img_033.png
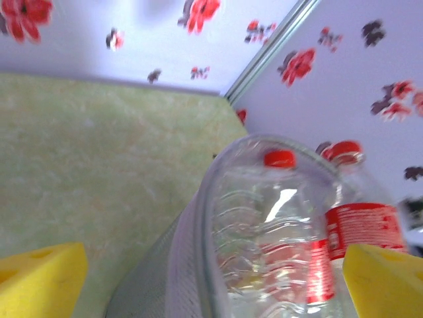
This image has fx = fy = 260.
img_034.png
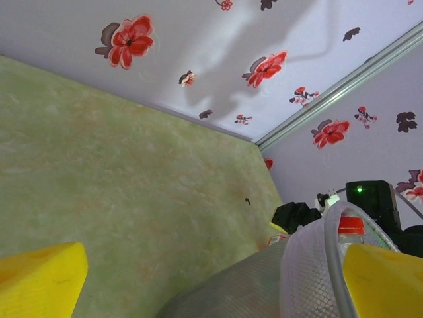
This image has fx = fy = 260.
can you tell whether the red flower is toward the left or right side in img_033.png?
right
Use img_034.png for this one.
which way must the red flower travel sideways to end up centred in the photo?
right
